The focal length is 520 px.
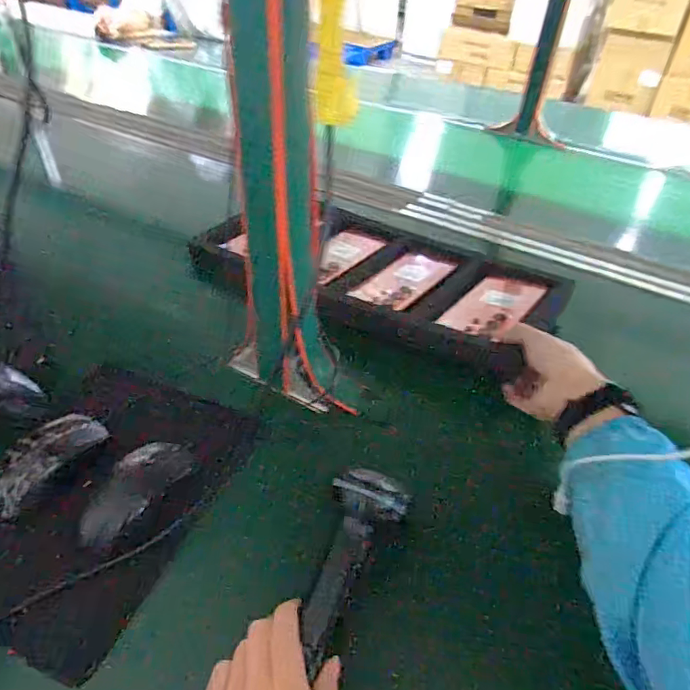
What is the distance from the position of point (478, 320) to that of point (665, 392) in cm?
51.1

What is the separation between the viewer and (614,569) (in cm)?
34.2

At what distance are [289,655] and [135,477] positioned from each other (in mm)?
212

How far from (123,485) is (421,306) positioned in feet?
1.235

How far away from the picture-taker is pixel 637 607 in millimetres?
321

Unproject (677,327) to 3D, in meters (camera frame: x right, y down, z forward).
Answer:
(0.553, -0.029, 0.866)

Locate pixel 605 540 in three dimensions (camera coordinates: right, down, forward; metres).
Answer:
(0.177, 0.133, 0.353)

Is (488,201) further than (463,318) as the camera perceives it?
Yes

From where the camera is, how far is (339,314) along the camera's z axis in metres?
0.627

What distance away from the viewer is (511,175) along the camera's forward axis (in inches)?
48.84

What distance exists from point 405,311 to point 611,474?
31.2 centimetres

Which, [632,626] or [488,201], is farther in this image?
[488,201]

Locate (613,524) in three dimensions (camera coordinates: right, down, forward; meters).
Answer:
(0.181, 0.121, 0.351)

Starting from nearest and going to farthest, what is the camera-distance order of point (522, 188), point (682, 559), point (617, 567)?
point (682, 559), point (617, 567), point (522, 188)

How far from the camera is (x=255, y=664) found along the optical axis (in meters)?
0.332

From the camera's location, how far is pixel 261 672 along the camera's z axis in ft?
1.069

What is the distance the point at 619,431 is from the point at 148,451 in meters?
0.393

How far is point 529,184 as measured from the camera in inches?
48.54

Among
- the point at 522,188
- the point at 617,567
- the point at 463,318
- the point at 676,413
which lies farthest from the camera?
the point at 522,188

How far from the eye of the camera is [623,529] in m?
0.343

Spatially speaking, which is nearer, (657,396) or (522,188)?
(657,396)

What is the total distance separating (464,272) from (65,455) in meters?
0.509

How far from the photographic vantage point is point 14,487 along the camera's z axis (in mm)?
435
